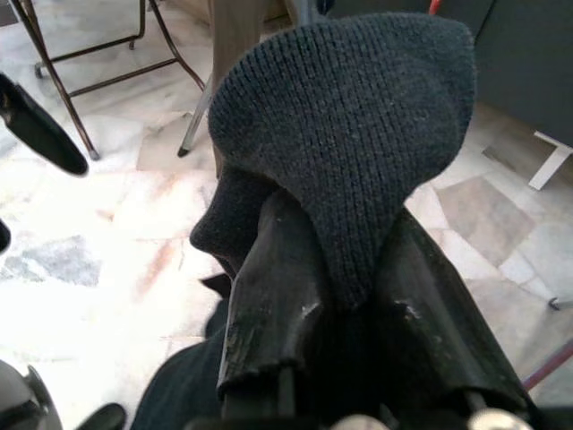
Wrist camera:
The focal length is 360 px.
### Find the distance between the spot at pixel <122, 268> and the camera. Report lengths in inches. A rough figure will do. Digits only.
35

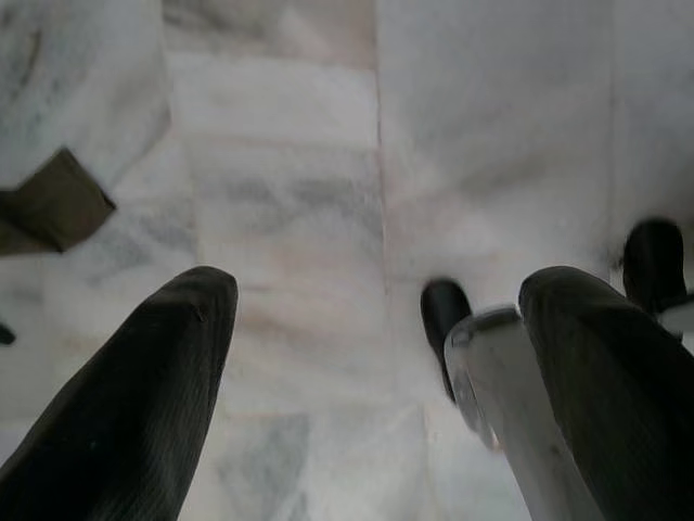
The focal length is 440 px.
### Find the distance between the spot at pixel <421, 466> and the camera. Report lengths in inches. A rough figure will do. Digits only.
25

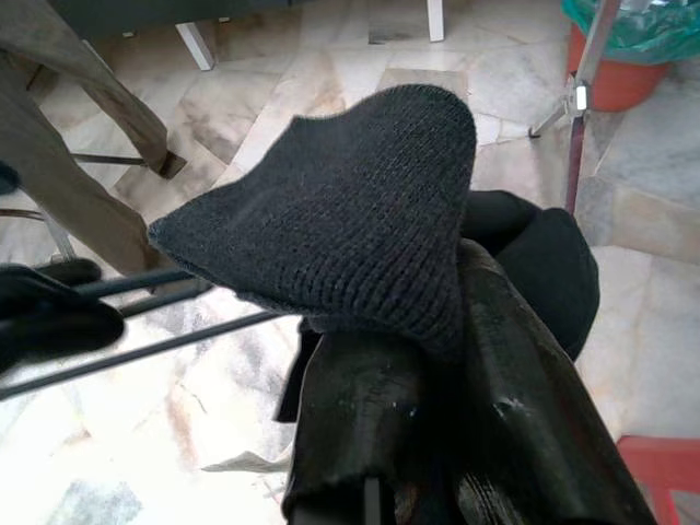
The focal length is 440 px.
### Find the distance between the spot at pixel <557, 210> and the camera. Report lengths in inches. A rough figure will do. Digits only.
5

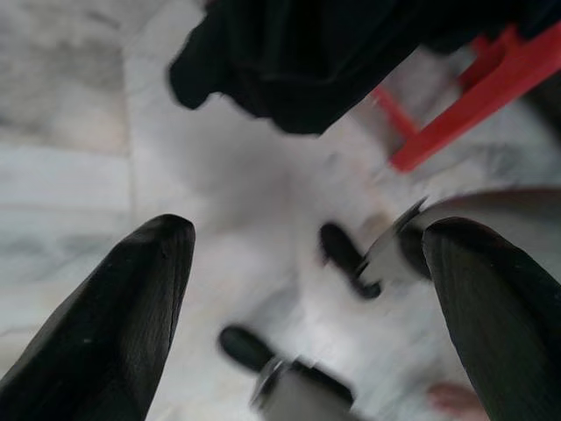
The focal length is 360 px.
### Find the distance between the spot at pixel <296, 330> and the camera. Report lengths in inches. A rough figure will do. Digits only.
28

